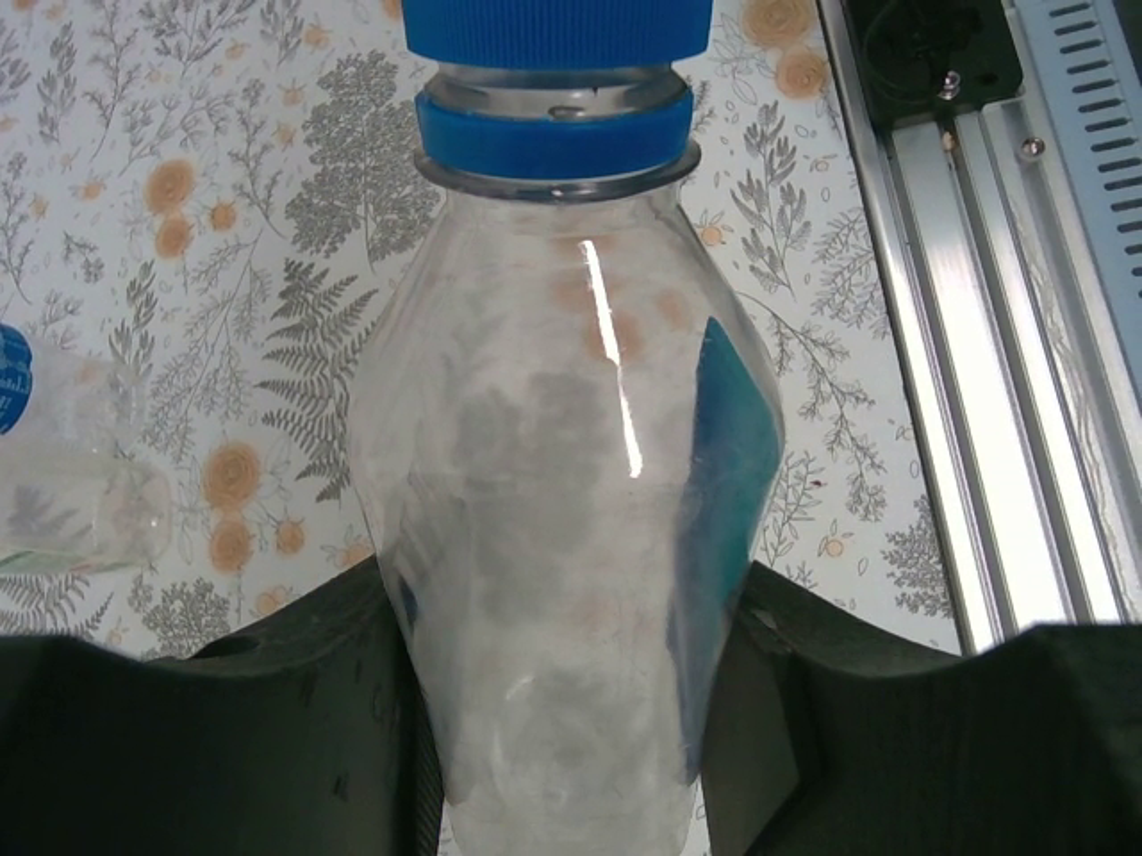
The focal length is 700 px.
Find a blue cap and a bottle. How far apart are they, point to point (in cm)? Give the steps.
Blue cap: pixel (489, 34), depth ≈ 6.0 cm
Bottle: pixel (568, 436), depth ≈ 7.3 cm
Difference across the image ≈ 3.6 cm
Depth difference = 7.3 - 6.0 = 1.3 cm
Distance = √(difference across the image² + depth difference²) = √(3.6² + 1.3²) = 3.8 cm
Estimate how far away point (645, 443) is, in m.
0.075
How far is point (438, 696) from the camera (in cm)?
9.5
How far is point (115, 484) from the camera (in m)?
0.429
